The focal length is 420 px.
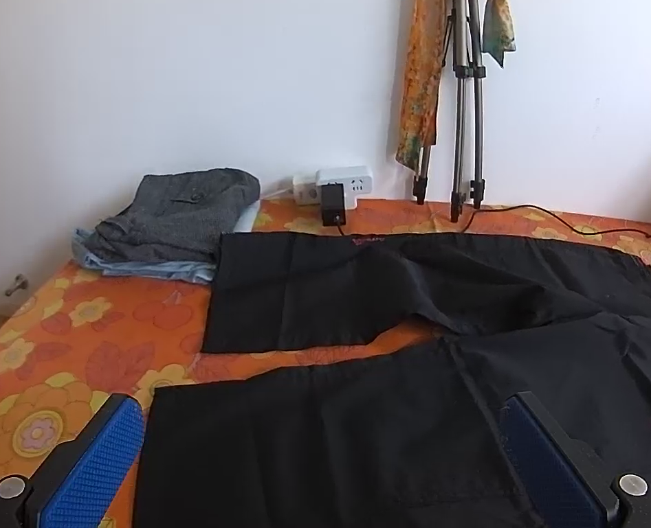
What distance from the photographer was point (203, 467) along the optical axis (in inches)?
11.22

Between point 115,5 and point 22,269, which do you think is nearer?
point 115,5

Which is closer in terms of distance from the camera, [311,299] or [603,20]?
[311,299]

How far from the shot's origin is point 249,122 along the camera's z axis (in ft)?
2.30

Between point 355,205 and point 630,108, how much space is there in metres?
0.56

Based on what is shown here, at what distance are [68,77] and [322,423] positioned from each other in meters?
0.79

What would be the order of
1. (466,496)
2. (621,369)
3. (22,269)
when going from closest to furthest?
(466,496) → (621,369) → (22,269)

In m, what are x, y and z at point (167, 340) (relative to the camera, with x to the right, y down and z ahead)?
(-0.168, 0.081, 0.426)

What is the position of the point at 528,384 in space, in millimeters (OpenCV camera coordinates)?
(182, 107, 339)

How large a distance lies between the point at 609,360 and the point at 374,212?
1.437 ft

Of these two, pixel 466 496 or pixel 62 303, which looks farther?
pixel 62 303

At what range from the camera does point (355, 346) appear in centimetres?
41.0

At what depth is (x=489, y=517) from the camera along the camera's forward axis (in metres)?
0.23

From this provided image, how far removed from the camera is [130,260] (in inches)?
20.30

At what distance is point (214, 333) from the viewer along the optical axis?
0.43 meters

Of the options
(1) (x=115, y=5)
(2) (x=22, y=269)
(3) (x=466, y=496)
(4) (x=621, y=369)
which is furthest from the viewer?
(2) (x=22, y=269)

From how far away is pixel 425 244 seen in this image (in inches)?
22.09

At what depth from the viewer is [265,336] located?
426 mm

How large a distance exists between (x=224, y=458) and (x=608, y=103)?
2.599 feet

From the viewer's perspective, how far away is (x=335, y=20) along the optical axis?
1.976ft

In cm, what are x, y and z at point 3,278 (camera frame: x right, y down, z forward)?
(-91.4, 3.6, 95.7)

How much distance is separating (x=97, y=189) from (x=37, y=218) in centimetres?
21.9

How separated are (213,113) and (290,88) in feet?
0.47
